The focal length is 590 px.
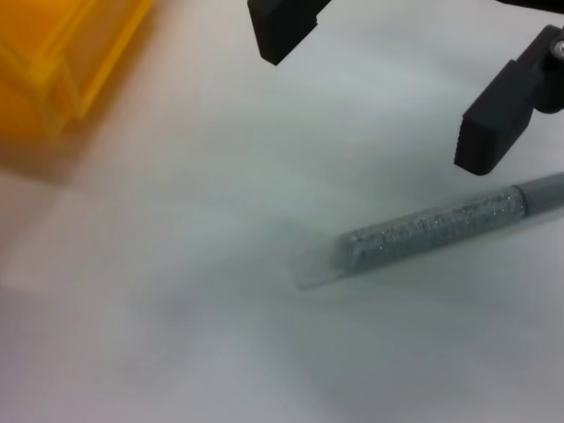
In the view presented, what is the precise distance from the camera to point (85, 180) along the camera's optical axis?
0.235 meters

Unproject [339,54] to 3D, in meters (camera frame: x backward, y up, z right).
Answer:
(-0.283, 0.074, 0.027)

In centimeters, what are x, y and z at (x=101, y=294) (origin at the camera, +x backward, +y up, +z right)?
(-21.2, -3.0, -6.5)

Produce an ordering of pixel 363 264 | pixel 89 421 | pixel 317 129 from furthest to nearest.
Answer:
1. pixel 317 129
2. pixel 363 264
3. pixel 89 421

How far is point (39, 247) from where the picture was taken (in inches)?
8.60

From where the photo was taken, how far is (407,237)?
22.3 cm

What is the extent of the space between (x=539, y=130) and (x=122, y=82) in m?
0.188

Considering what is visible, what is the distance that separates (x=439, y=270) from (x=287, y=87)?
10.6 centimetres

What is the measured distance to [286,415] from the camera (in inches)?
7.78

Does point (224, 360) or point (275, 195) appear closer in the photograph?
point (224, 360)

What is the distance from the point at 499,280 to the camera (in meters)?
0.232

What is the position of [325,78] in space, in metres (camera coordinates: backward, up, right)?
(-0.275, 0.062, 0.020)

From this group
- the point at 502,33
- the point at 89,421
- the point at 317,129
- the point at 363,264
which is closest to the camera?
the point at 89,421

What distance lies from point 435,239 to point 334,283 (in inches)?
1.66

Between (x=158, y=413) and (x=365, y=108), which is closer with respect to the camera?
(x=158, y=413)

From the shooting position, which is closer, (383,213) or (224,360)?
(224,360)

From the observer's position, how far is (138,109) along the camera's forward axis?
255 millimetres

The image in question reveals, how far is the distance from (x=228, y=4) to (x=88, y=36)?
0.099 meters

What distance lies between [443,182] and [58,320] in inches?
6.34

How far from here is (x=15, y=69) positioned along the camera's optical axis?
177mm

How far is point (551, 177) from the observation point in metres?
0.247

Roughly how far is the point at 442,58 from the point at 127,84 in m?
0.149

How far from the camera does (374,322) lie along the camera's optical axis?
0.217 m
